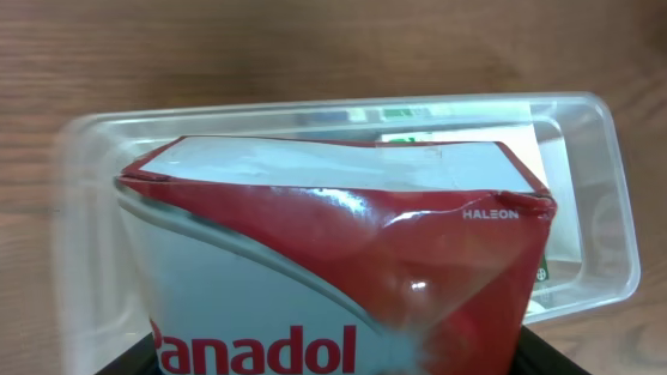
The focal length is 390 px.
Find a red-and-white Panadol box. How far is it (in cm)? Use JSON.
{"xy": [339, 255], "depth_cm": 5.8}
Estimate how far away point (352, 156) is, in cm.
7.3
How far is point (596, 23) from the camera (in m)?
0.391
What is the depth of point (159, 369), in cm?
6.6
